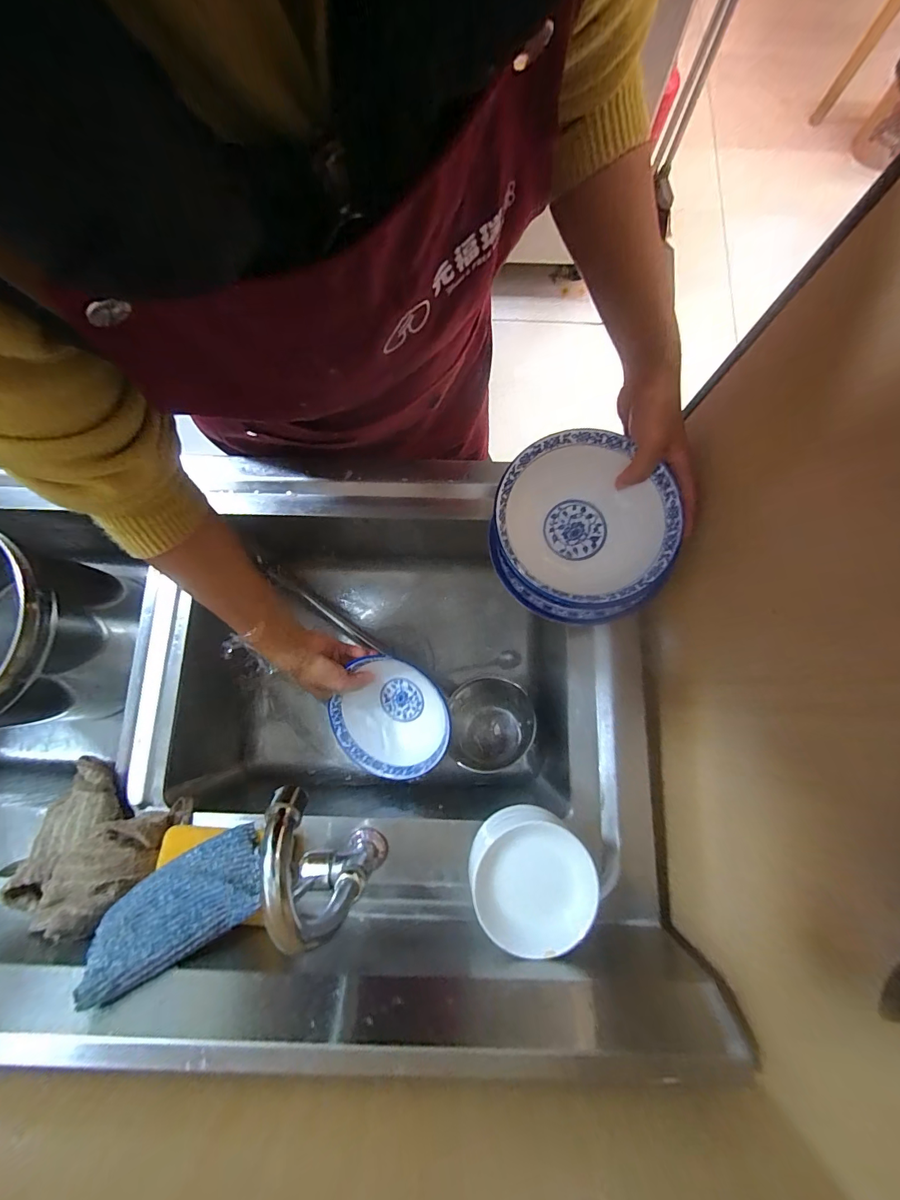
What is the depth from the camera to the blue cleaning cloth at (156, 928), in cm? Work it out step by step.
Edges: (74, 989), (262, 873)
Physical span across the line of sight ≈ 17.6 cm
Span in the image = √((262 − 74)² + (989 − 873)²) = 221 px
Focal length ≈ 420 px
Depth = focal length × physical span / span in the image = 420 × 17.6 / 221 = 33.4 cm
